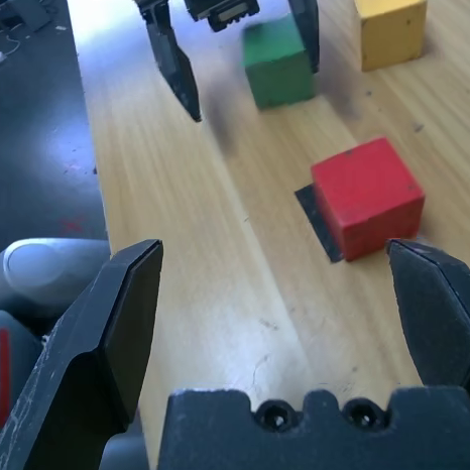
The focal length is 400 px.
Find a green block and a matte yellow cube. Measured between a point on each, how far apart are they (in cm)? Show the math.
Green block: at (275, 57), depth ≈ 25.5 cm
Matte yellow cube: at (392, 21), depth ≈ 24.9 cm
Offset in the image plane ≈ 7.7 cm
Depth offset = 25.5 − 24.9 = 0.6 cm
Distance = √(offset in the image plane² + depth offset²) = √(7.7² + 0.6²) = 7.7 cm
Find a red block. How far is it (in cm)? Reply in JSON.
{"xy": [370, 199], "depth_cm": 18.8}
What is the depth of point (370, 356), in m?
0.191
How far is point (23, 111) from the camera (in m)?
1.905
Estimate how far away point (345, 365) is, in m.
0.192
